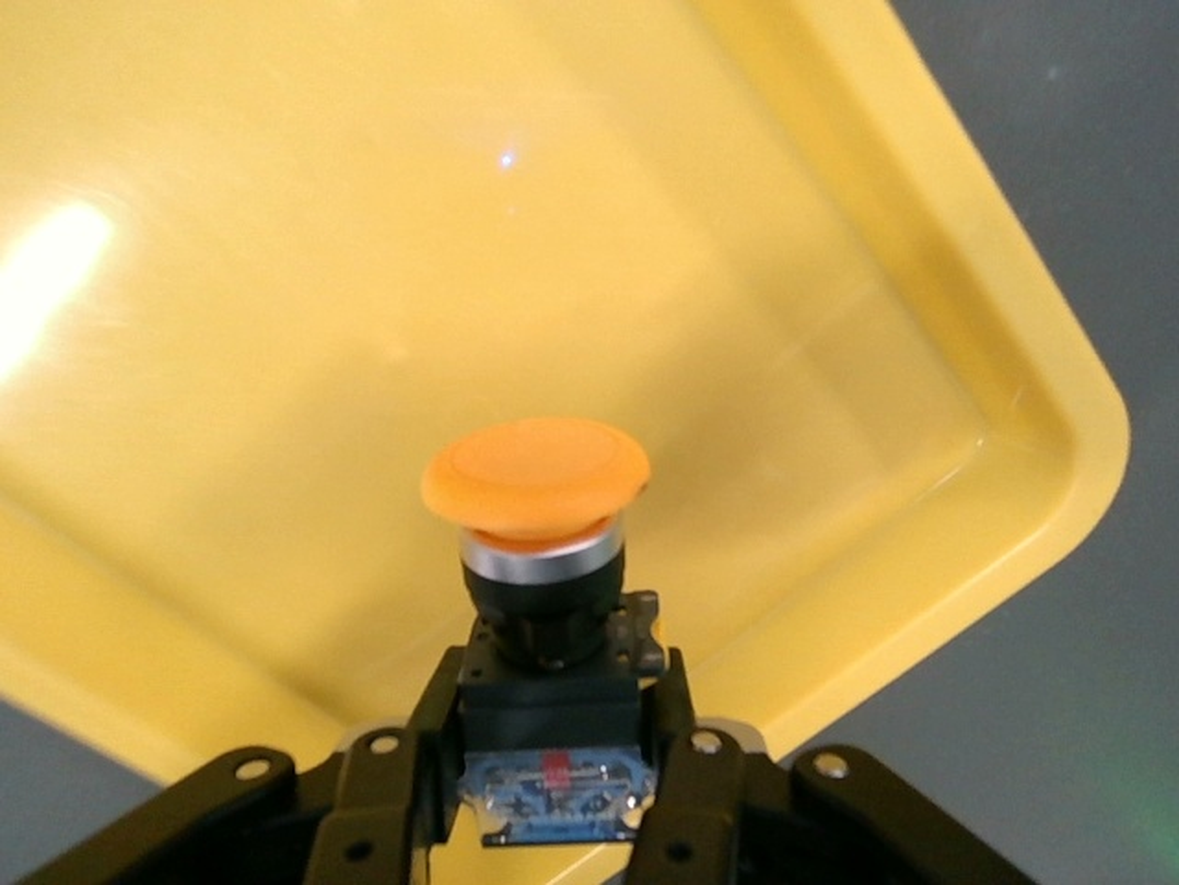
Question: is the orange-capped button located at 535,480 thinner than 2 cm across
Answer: no

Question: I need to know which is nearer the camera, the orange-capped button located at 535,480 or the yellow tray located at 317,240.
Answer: orange-capped button

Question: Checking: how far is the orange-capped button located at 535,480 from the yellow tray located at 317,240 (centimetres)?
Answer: 9.5

